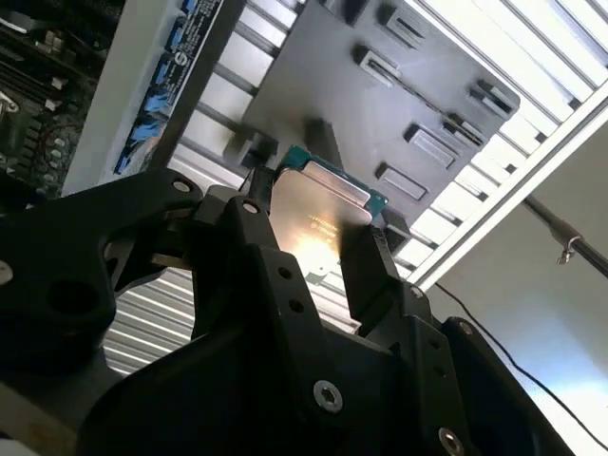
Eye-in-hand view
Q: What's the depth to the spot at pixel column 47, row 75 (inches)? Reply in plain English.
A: From where the picture was taken, the spot at pixel column 47, row 75 is about 12.0 inches away.
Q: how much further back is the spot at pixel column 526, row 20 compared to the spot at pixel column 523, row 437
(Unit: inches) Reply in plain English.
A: Measured from the camera, the spot at pixel column 526, row 20 sits behind the spot at pixel column 523, row 437 by 9.6 inches.
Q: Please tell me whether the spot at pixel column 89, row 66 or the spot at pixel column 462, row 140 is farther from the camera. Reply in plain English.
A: Looking at the spot at pixel column 89, row 66 and the spot at pixel column 462, row 140, the one further back is the spot at pixel column 462, row 140.
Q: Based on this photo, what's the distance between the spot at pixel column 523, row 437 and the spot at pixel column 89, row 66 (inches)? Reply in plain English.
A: In the real scene, the spot at pixel column 523, row 437 and the spot at pixel column 89, row 66 are separated by 12.9 inches, point to point.
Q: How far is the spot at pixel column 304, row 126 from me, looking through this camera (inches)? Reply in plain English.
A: By my estimate, the spot at pixel column 304, row 126 is 14.3 inches from the camera.
